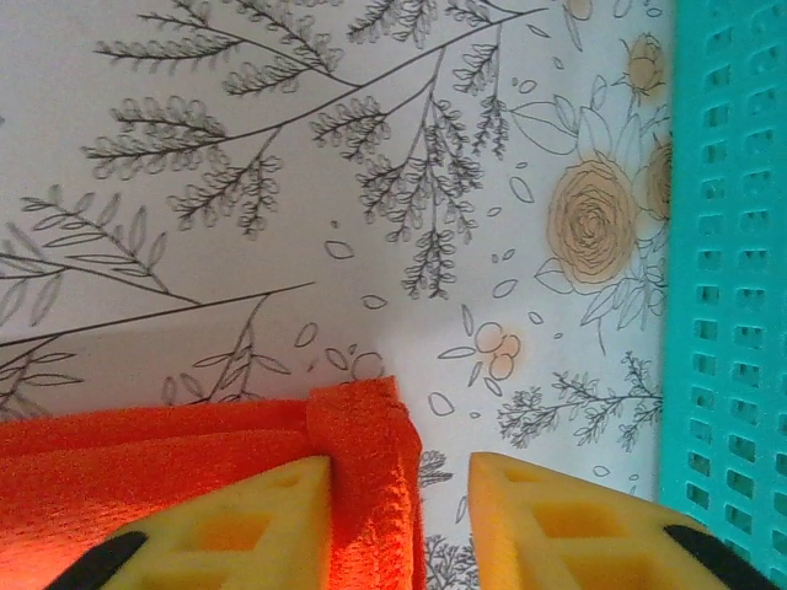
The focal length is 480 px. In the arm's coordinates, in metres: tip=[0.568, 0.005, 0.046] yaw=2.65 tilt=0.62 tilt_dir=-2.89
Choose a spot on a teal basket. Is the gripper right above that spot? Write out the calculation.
Teal basket: pixel (722, 476)
Spot straight below the gripper: (403, 477)
Gap right in the image ~ 0.108 m
Gap up in the image ~ -0.022 m
Image right, in the arm's axes = (cos(yaw), sin(yaw)) = (cos(2.65), sin(2.65)) = (-0.882, 0.472)
Image up, in the arm's axes = (-sin(yaw), cos(yaw)) = (-0.472, -0.882)
Move = gap right * image right + gap up * image up = 0.108 * (-0.882, 0.472) + (-0.022) * (-0.472, -0.882) = (-0.085, 0.070) m
New position = tip + move = (0.568, 0.005) + (-0.085, 0.070) = (0.483, 0.075) m
Distance to move = sqrt((-0.085)**2 + 0.070**2) = 0.110 m
Lined up (within 0.02 m)? 0.110 >= 0.02, so no
